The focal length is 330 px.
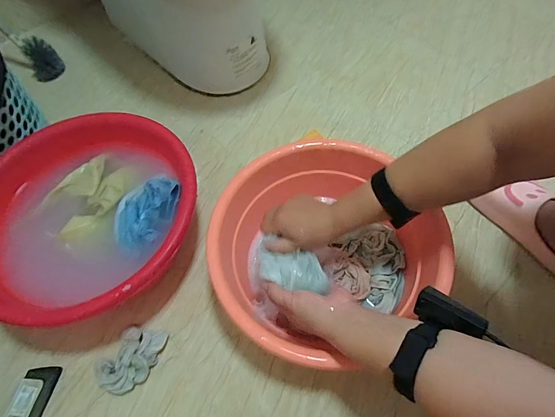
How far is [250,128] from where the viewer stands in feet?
2.400

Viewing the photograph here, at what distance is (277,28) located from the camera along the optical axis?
864 millimetres

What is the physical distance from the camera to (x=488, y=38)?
85.8 centimetres

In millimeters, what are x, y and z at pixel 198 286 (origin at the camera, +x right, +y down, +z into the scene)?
(-137, 136, 576)

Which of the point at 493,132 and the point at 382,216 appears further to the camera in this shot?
the point at 382,216

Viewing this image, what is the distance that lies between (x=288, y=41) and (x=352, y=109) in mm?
271

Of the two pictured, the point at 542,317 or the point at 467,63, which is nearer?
the point at 542,317

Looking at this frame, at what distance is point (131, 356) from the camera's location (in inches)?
19.44

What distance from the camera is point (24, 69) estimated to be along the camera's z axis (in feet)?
2.763

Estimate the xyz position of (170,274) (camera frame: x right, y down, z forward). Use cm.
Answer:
(-18.9, 11.5, 58.4)

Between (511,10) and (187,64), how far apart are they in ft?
2.906

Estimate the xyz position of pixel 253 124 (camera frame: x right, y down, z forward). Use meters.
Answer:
(-0.053, -0.187, 0.737)

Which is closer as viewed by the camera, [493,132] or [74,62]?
[493,132]

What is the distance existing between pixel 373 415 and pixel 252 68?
0.727 metres

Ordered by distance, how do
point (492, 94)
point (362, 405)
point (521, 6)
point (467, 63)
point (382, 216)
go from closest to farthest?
point (382, 216) → point (362, 405) → point (492, 94) → point (467, 63) → point (521, 6)

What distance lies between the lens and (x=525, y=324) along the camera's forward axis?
1.683ft

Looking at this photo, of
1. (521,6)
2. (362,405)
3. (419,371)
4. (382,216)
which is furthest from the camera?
(521,6)

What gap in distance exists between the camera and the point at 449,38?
2.803 feet

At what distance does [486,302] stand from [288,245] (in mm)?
351

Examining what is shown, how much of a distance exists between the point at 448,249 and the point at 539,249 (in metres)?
0.224

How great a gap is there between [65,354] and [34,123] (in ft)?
1.512

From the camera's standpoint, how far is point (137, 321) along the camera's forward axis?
0.545m

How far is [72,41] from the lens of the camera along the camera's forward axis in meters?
0.889
